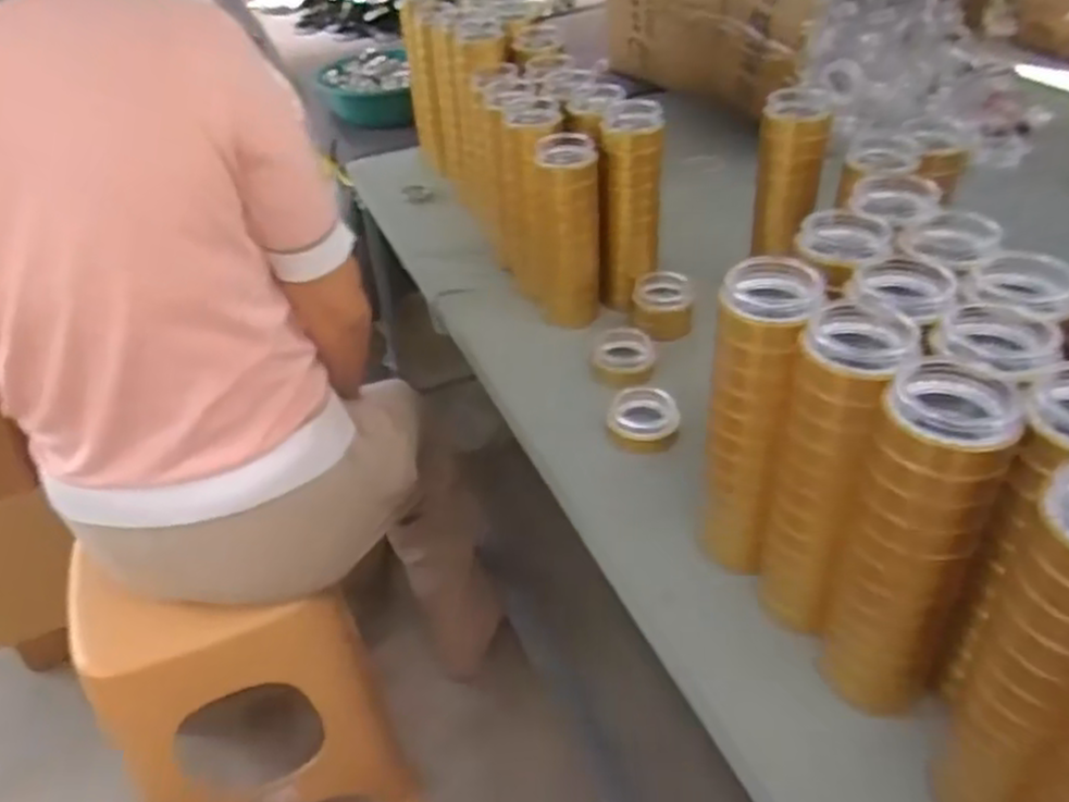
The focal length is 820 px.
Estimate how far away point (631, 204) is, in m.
0.915
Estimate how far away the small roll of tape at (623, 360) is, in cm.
88.6
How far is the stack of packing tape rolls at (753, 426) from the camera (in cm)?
59.8
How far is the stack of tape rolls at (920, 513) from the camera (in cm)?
50.8
